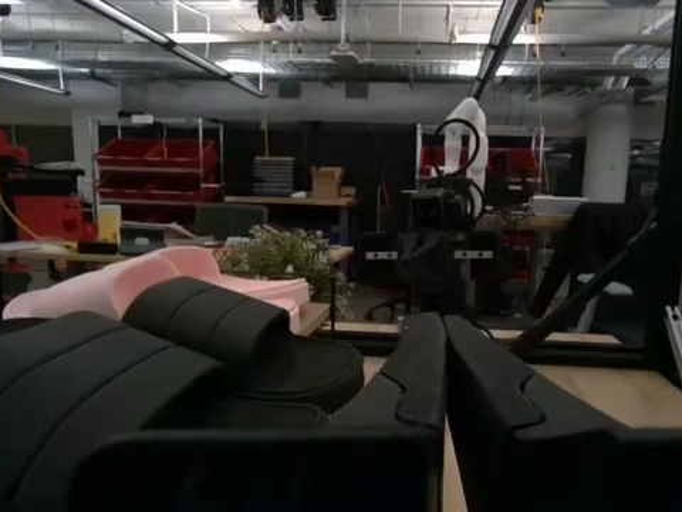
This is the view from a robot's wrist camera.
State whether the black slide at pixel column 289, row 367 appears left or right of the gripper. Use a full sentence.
To center on the black slide at pixel column 289, row 367, the arm must translate left.
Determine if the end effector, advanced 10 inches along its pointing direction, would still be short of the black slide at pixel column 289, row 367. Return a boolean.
false
